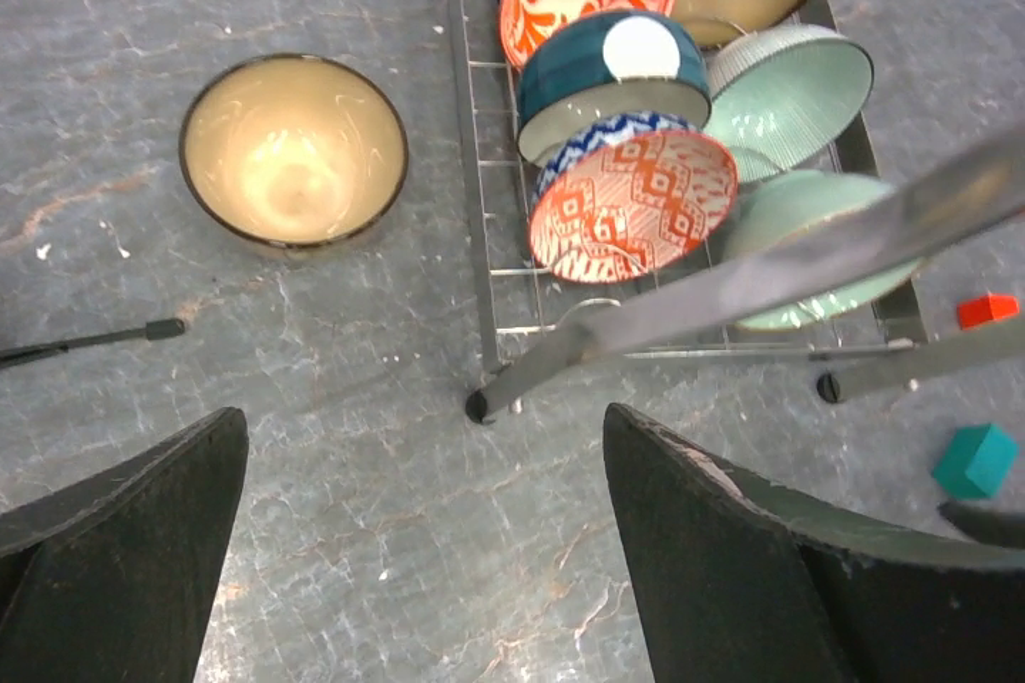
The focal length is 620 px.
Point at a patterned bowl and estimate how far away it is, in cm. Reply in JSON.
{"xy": [628, 212], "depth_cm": 39.8}
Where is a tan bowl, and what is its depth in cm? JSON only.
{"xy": [293, 148], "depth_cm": 40.4}
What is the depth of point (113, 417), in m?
0.36
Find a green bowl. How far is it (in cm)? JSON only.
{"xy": [805, 198], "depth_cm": 33.1}
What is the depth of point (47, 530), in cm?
7.7
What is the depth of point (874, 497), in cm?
42.7
